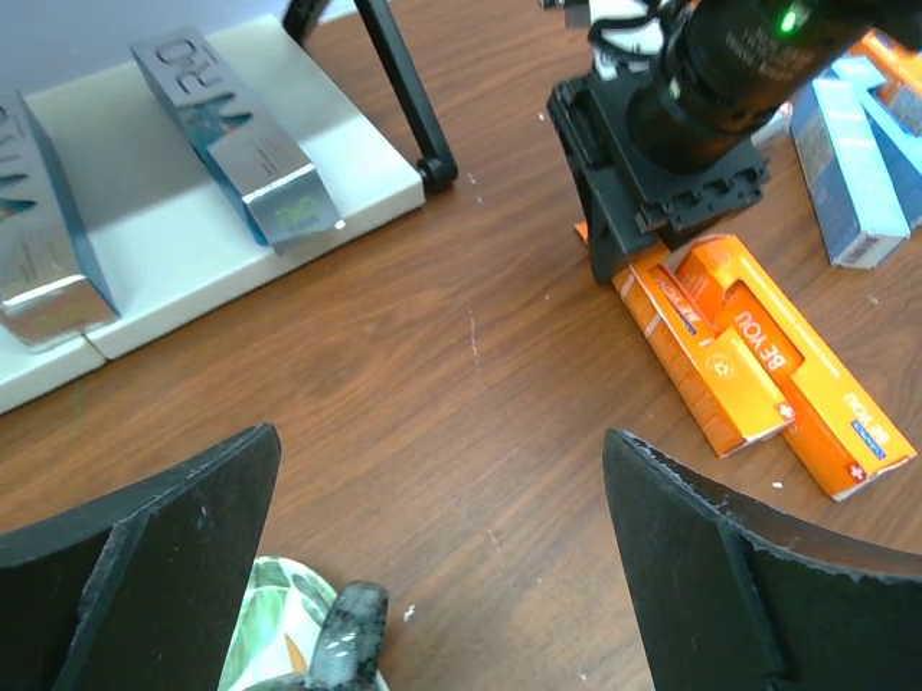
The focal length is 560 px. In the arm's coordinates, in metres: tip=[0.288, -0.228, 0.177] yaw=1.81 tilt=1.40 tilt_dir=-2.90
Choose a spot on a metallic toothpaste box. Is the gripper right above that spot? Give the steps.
Metallic toothpaste box: at (270, 180)
Spot straight below the gripper: (452, 566)
Offset right in the picture ≈ -0.107 m
Offset up in the picture ≈ 0.200 m
Picture right, in the arm's axes = (cos(yaw), sin(yaw)) = (cos(1.81), sin(1.81)) = (-0.237, 0.972)
Picture up, in the arm's axes = (-sin(yaw), cos(yaw)) = (-0.972, -0.237)
Move = offset right × picture right + offset up × picture up = -0.107 × (-0.237, 0.972) + 0.200 × (-0.972, -0.237) = (-0.169, -0.151) m
New position = tip + move = (0.288, -0.228) + (-0.169, -0.151) = (0.119, -0.379) m
Length of the move = √((-0.169)² + (-0.151)²) = 0.227 m
Lined up (within 0.02 m)? 0.227 ≥ 0.02, so no
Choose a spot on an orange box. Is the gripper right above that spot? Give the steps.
Orange box: at (843, 438)
Spot straight below the gripper: (452, 566)
Offset right in the picture ≈ 0.203 m
Offset up in the picture ≈ 0.053 m
Picture right, in the arm's axes = (cos(yaw), sin(yaw)) = (cos(1.81), sin(1.81)) = (-0.237, 0.972)
Picture up, in the arm's axes = (-sin(yaw), cos(yaw)) = (-0.972, -0.237)
Move = offset right × picture right + offset up × picture up = 0.203 × (-0.237, 0.972) + 0.053 × (-0.972, -0.237) = (-0.100, 0.185) m
New position = tip + move = (0.288, -0.228) + (-0.100, 0.185) = (0.188, -0.043) m
Length of the move = √((-0.100)² + 0.185²) = 0.210 m
Lined up (within 0.02 m)? 0.210 ≥ 0.02, so no
